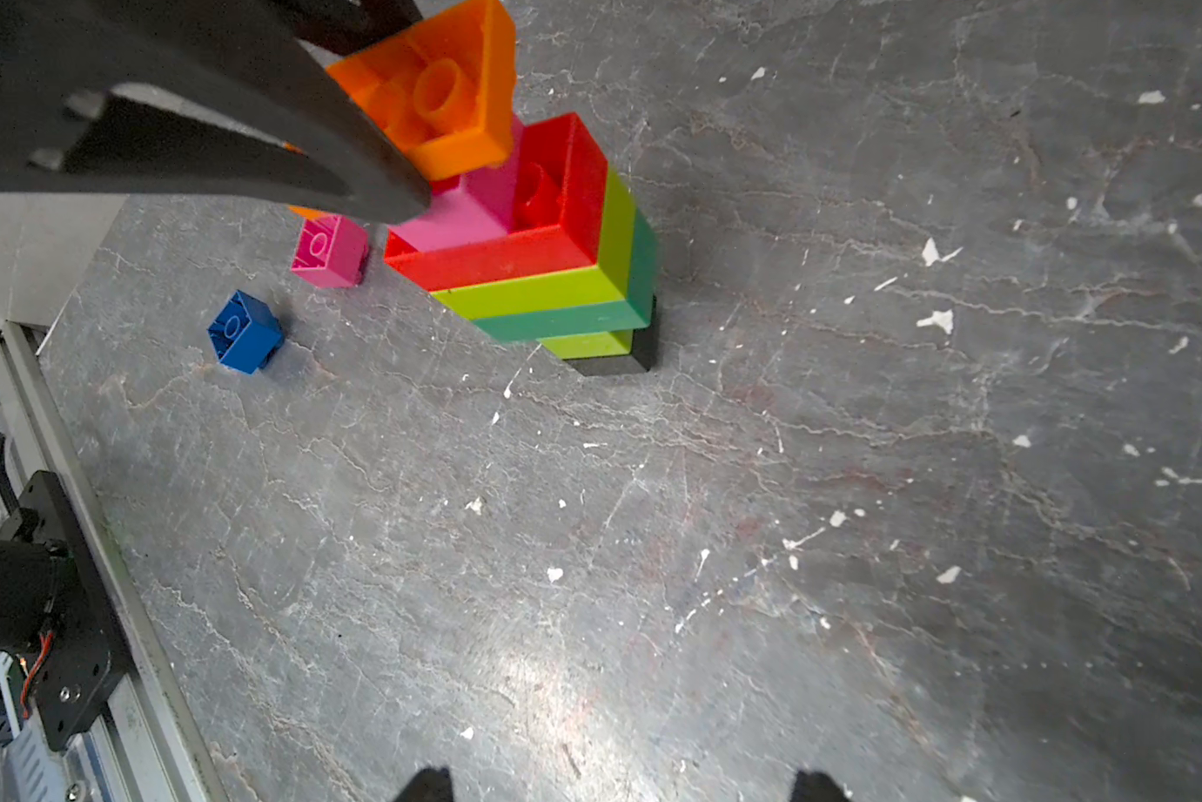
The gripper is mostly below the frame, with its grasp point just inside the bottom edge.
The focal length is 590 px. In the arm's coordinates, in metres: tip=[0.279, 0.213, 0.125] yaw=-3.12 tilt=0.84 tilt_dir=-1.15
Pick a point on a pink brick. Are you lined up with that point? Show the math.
Pink brick: at (331, 252)
Going straight down, the gripper lands at: (772, 722)
Error right in the image ≈ -0.221 m
Error up in the image ≈ 0.214 m
Image right, in the arm's axes = (cos(yaw), sin(yaw)) = (cos(-3.12), sin(-3.12)) = (-1.000, -0.022)
Image up, in the arm's axes = (-sin(yaw), cos(yaw)) = (0.022, -1.000)
Move = error right × image right + error up × image up = -0.221 × (-1.000, -0.022) + 0.214 × (0.022, -1.000) = (0.226, -0.209) m
New position = tip + move = (0.279, 0.213) + (0.226, -0.209) = (0.505, 0.004) m
Length of the move = √(0.226² + (-0.209)²) = 0.308 m
Lined up (within 0.02 m)? 0.308 ≥ 0.02, so no
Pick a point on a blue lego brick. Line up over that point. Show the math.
Blue lego brick: at (244, 332)
Going straight down, the gripper lands at: (772, 722)
Error right in the image ≈ -0.286 m
Error up in the image ≈ 0.183 m
Image right, in the arm's axes = (cos(yaw), sin(yaw)) = (cos(-3.12), sin(-3.12)) = (-1.000, -0.022)
Image up, in the arm's axes = (-sin(yaw), cos(yaw)) = (0.022, -1.000)
Move = error right × image right + error up × image up = -0.286 × (-1.000, -0.022) + 0.183 × (0.022, -1.000) = (0.290, -0.177) m
New position = tip + move = (0.279, 0.213) + (0.290, -0.177) = (0.569, 0.036) m
Length of the move = √(0.290² + (-0.177)²) = 0.340 m
Lined up before the move (within 0.02 m)? 0.340 ≥ 0.02, so no
